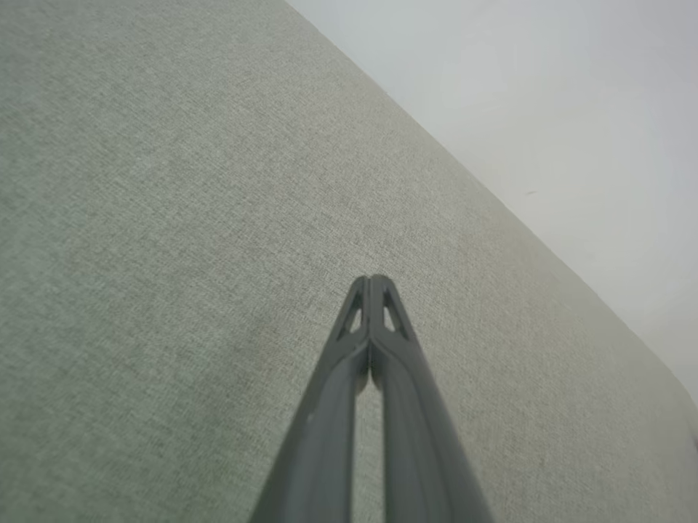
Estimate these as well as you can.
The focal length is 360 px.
**Checking: how far is the point at (323,51) from my camera right now? Round it. Tell me briefly.**
The scene depth at the point at (323,51) is 36 centimetres.

**For this photo, is the point at (326,253) or the point at (178,208) closer to the camera? Use a full sentence.**
Of the point at (326,253) and the point at (178,208), the lower depth value goes to the point at (178,208).

**What's the distance from my viewpoint to the point at (143,361)? Round it. Use a full sentence.**
From where the picture was taken, the point at (143,361) is about 13 centimetres away.

**please estimate depth for the point at (19,105)
Round it. Tell me briefly.**
The point at (19,105) is at a depth of 15 centimetres.

**which of the point at (318,105) and the point at (557,472) does the camera see from farther away
Use a full sentence.**
For the point at (318,105) versus the point at (557,472), the deeper object is the point at (318,105).

